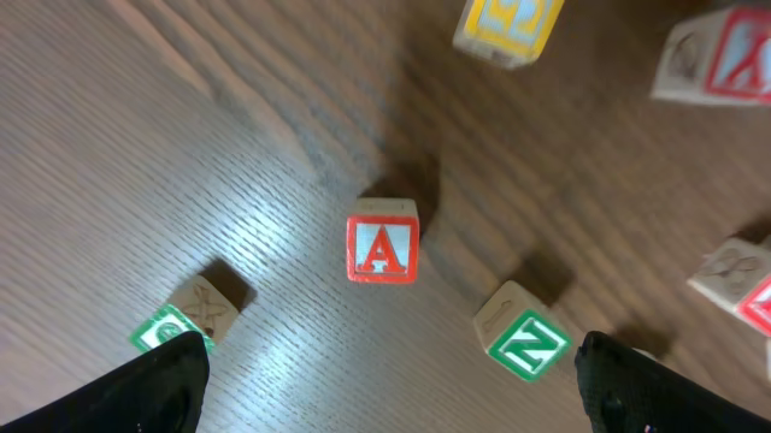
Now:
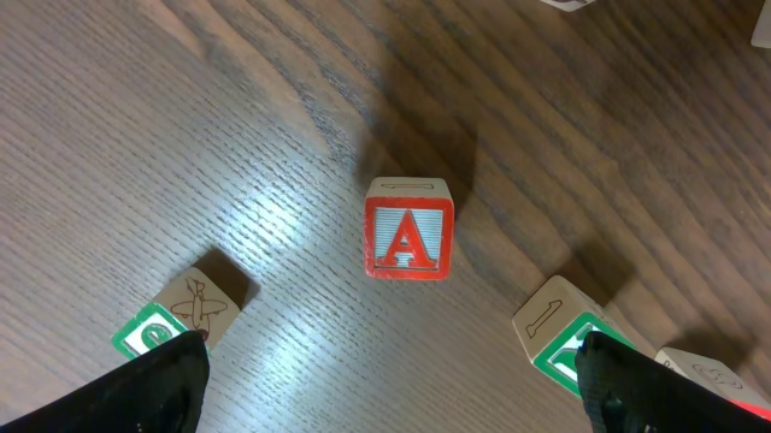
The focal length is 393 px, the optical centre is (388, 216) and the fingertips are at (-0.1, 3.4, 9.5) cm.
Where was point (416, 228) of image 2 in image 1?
[389, 240]
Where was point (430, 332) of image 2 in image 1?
[404, 330]
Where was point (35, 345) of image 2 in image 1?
[52, 347]
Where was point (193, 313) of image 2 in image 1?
[200, 314]
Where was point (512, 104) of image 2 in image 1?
[469, 140]
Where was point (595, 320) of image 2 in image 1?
[537, 316]
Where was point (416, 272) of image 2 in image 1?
[389, 277]
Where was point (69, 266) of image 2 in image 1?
[88, 275]
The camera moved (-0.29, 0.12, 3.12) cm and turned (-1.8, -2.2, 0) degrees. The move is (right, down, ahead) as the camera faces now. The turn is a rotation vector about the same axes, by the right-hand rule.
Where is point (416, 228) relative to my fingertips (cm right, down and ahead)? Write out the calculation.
In image 1: (389, 240)
Lens distortion: small
With the camera's turn undone = (389, 240) rotated by (1.8, 2.2, 0) degrees = (404, 228)
Parallax in x = 404 - 416 = -12 px
Pixels from centre = 404 - 388 = 16 px
Depth = (focal length × move right - pixels from centre × move ahead) / parallax = (393 × (-0.29) - 16 × 3.12) / (-12) = (-113.97 - 49.92) / (-12) = -163.89 / (-12) = 13.7 cm
Right of the camera = (x - centre x) × depth / focal length = (416 - 388) × 13.7 / 393 = 1.0 cm
Down from the camera = (y - centre y) × depth / focal length = (228 - 216) × 13.7 / 393 = 0.4 cm
From the fingertips = (right, down, depth) - fingertips = (1.0, 0.4, 13.7) - (-0.1, 3.4, 9.5) = (1.1, -3.0, 4.2) cm
Between the fingers? no
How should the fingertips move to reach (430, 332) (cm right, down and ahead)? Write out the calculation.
In image 1: (404, 330)
Lens distortion: small
With the camera's turn undone = (404, 330) rotated by (1.8, 2.2, 0) degrees = (419, 317)
Parallax in y = 317 - 332 = -15 px
Pixels from centre = 317 - 216 = 101 px
Depth = (focal length × move down - pixels from centre × move ahead) / parallax = (393 × 0.12 - 101 × 3.12) / (-15) = (47.16 - 315.12) / (-15) = -267.96 / (-15) = 17.9 cm
Right of the camera = (x - centre x) × depth / focal length = (430 - 388) × 17.9 / 393 = 1.9 cm
Down from the camera = (y - centre y) × depth / focal length = (332 - 216) × 17.9 / 393 = 5.3 cm
From the fingertips = (right, down, depth) - fingertips = (1.9, 5.3, 17.9) - (-0.1, 3.4, 9.5) = (2.0, 1.9, 8.4) cm
Between the fingers? no
